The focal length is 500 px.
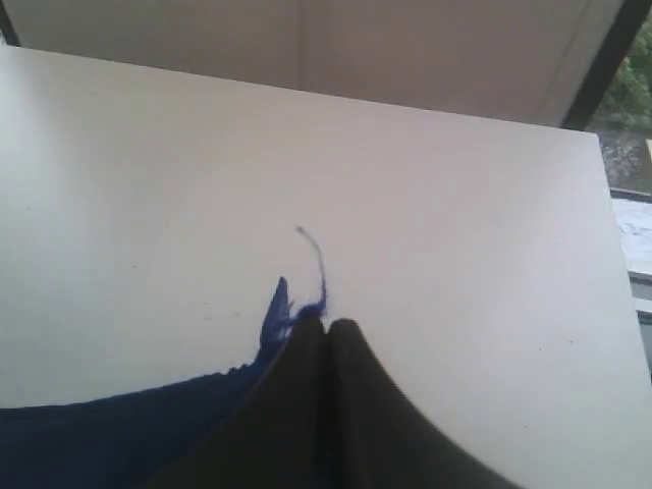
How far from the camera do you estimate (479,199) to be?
2.192 feet

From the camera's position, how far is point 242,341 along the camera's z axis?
20.64 inches

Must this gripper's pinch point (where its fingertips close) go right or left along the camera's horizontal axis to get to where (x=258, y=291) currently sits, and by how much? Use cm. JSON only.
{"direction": "left", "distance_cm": 7.4}

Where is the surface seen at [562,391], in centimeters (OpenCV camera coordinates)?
(23.2, 16.5, 49.2)

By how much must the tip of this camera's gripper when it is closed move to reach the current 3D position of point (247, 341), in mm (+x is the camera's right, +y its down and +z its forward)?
(-80, 93, 404)

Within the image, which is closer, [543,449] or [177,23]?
[543,449]

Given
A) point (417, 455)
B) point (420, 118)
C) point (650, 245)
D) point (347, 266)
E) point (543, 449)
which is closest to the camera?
point (417, 455)

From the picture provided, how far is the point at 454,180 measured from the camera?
692 mm

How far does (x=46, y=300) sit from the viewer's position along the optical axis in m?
0.556

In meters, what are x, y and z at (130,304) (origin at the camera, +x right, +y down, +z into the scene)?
(-0.212, 0.090, 0.554)

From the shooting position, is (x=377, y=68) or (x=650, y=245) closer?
(x=377, y=68)

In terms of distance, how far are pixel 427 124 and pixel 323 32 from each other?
0.258 m

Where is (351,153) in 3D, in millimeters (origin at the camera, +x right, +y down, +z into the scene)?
(40, -100, 731)

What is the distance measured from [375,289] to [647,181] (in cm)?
160.0

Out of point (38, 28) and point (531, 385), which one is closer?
point (531, 385)

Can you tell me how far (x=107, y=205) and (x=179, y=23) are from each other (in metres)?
0.423

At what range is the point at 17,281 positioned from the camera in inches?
22.54

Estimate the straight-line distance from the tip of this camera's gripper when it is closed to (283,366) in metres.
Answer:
0.026

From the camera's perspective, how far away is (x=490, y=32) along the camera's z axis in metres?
0.835

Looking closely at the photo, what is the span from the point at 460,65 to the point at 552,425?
0.614 m

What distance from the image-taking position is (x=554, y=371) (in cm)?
50.6

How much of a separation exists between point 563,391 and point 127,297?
46.2 cm

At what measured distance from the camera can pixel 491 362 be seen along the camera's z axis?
1.681 ft

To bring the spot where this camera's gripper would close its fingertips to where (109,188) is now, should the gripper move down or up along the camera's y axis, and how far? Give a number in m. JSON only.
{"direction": "up", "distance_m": 0.076}

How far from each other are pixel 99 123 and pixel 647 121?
197.0 centimetres

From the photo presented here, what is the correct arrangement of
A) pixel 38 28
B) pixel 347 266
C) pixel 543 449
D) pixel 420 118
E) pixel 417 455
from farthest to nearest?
pixel 38 28 → pixel 420 118 → pixel 347 266 → pixel 543 449 → pixel 417 455

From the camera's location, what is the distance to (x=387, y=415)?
7.7 cm
